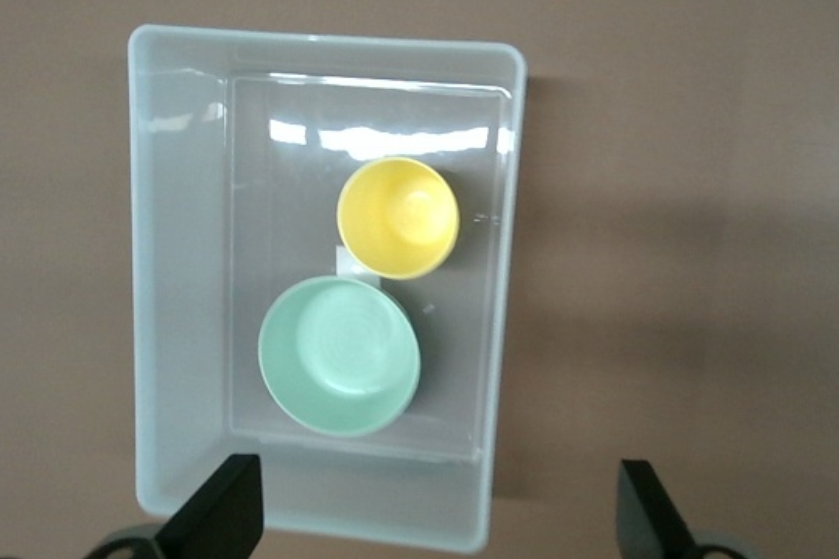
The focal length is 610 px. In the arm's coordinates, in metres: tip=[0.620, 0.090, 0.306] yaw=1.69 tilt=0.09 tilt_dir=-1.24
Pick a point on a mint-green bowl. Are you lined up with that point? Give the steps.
Mint-green bowl: pixel (338, 348)
Where the gripper would land: (493, 326)
Error right in the image ≈ -0.131 m
Error up in the image ≈ -0.037 m
Image right, in the arm's axes = (cos(yaw), sin(yaw)) = (cos(1.69), sin(1.69)) = (-0.119, 0.993)
Image up, in the arm's axes = (-sin(yaw), cos(yaw)) = (-0.993, -0.119)
Move = error right × image right + error up × image up = -0.131 × (-0.119, 0.993) + (-0.037) × (-0.993, -0.119) = (0.052, -0.126) m
Target = tip + move = (0.620, 0.090) + (0.052, -0.126) = (0.672, -0.036) m
Length of the move = √(0.052² + (-0.126)²) = 0.136 m
Lined up (within 0.02 m)? 0.136 ≥ 0.02, so no
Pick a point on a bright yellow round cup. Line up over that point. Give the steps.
Bright yellow round cup: pixel (397, 207)
Where the gripper would land: (493, 326)
Error right in the image ≈ -0.077 m
Error up in the image ≈ 0.076 m
Image right, in the arm's axes = (cos(yaw), sin(yaw)) = (cos(1.69), sin(1.69)) = (-0.119, 0.993)
Image up, in the arm's axes = (-sin(yaw), cos(yaw)) = (-0.993, -0.119)
Move = error right × image right + error up × image up = -0.077 × (-0.119, 0.993) + 0.076 × (-0.993, -0.119) = (-0.066, -0.086) m
Target = tip + move = (0.620, 0.090) + (-0.066, -0.086) = (0.554, 0.004) m
Length of the move = √((-0.066)² + (-0.086)²) = 0.108 m
Lined up to begin with (within 0.02 m)? 0.108 ≥ 0.02, so no
